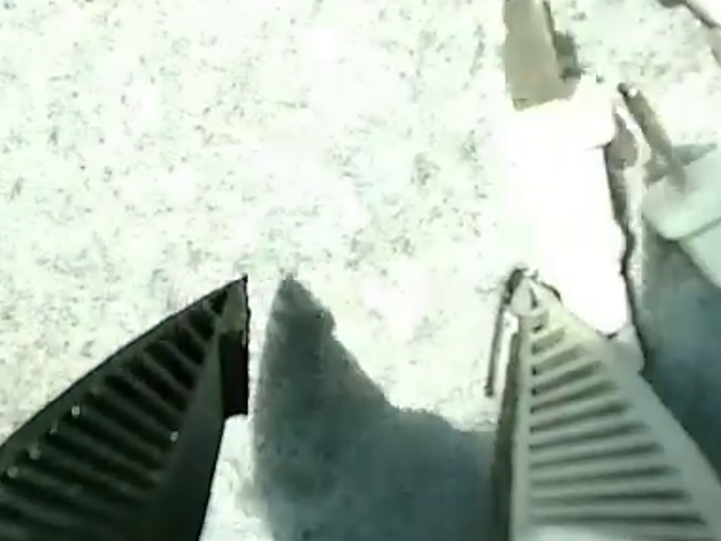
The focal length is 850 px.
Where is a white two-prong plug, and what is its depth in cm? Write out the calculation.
Position in the image: (561, 131)
Opposite edges: (546, 4), (580, 318)
Apparent size = √((580 - 546)² + (318 - 4)²) = 316 px
Physical size ≈ 4.1 cm
Depth = focal length × physical size / apparent size = 850 × 4.1 / 316 = 11.0 cm
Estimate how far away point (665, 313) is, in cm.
10.9
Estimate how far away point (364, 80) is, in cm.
11.2
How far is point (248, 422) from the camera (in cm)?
12.5
